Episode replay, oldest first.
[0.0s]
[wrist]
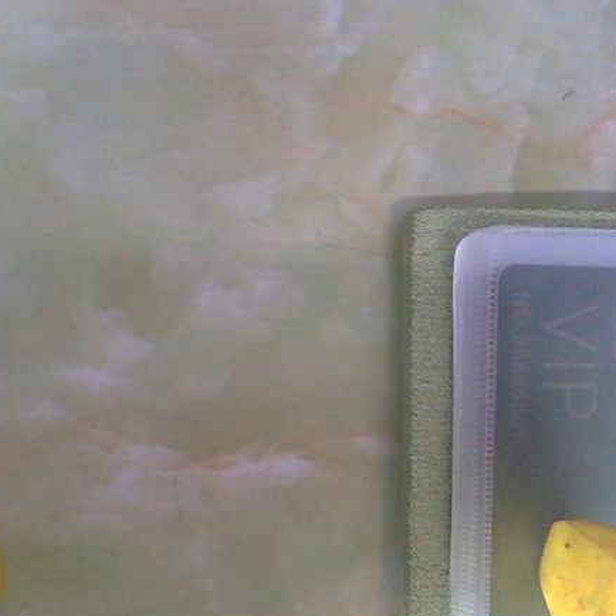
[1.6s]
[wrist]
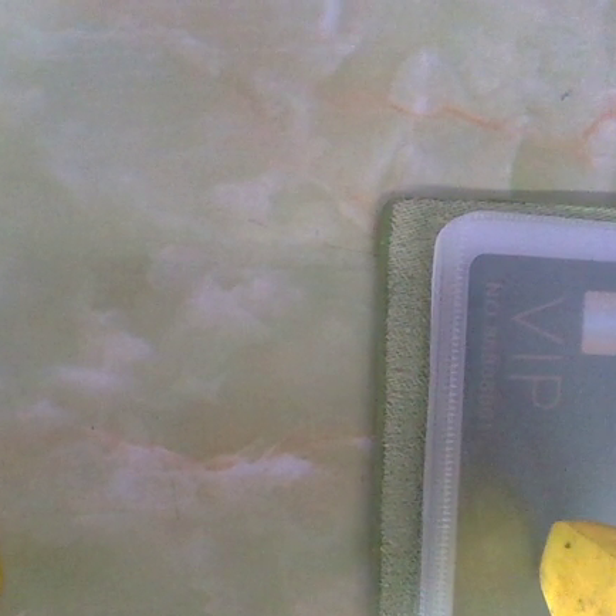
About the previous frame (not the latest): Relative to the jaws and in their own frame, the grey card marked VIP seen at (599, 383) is 59 millimetres to the right, 18 millimetres up and 14 millimetres forward.
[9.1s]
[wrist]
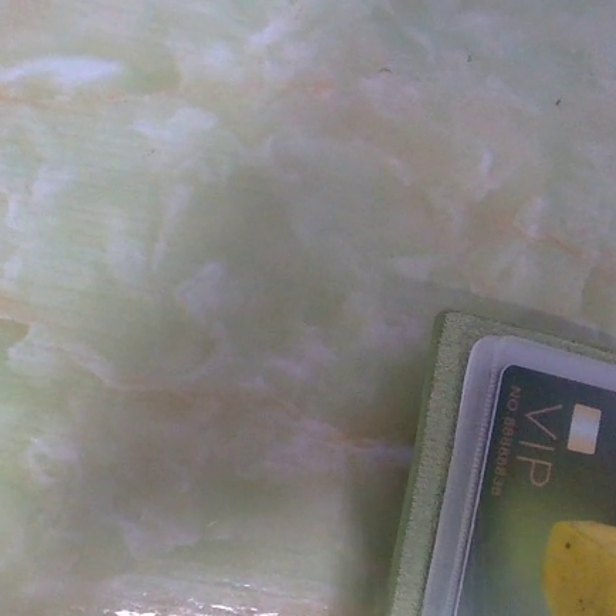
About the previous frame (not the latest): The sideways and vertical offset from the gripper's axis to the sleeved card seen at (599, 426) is 64 millimetres to the right and 6 millimetres up.
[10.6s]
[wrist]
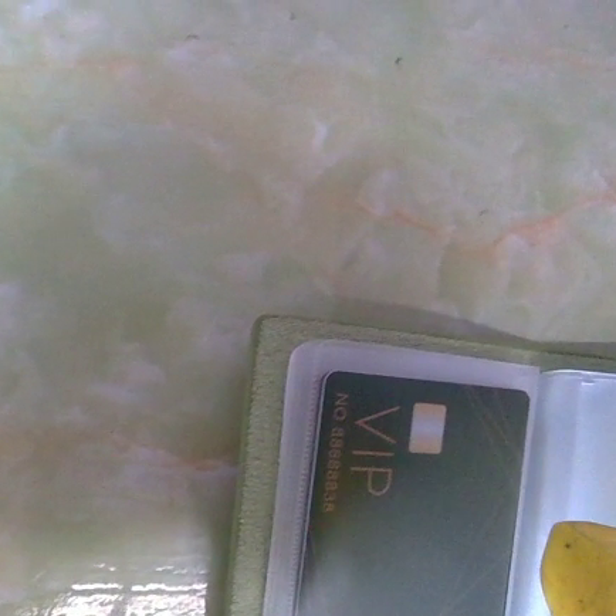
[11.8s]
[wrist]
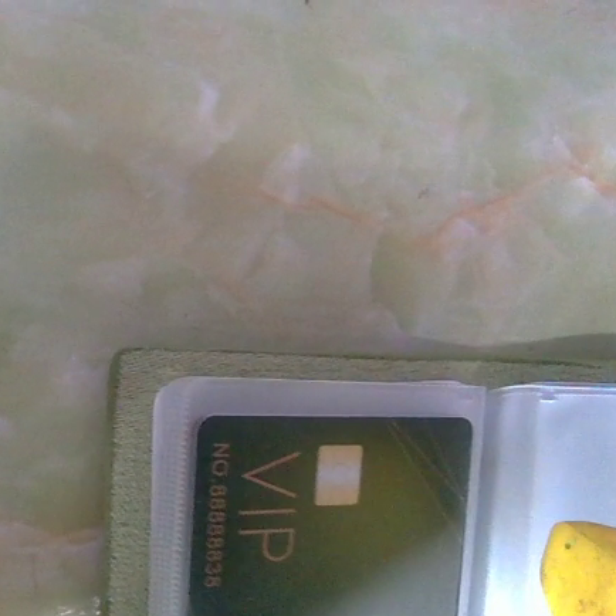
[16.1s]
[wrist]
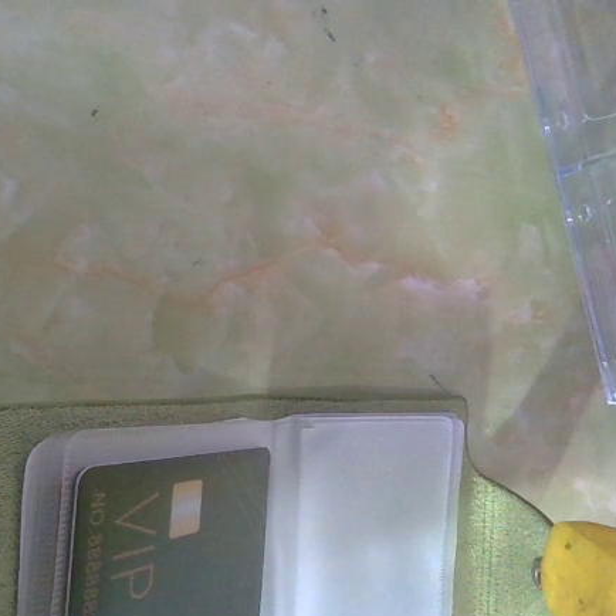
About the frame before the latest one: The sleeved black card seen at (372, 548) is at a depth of 106 millimetres.
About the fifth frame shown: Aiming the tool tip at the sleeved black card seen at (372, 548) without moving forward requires 21 millimetres to the right and 14 millimetres down.
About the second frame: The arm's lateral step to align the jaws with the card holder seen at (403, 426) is 25 millimetres to the right.
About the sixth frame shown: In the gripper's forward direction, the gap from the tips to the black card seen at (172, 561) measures 10 millimetres.
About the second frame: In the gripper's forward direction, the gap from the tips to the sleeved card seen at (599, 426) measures 17 millimetres.
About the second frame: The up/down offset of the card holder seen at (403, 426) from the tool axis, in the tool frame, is 9 millimetres up.
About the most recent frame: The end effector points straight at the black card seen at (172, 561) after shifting 19 millimetres to the left and 24 millimetres down.
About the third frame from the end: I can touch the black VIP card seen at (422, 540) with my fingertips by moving 35 millimetres to the right, 26 millimetres down and 18 millimetres forward.
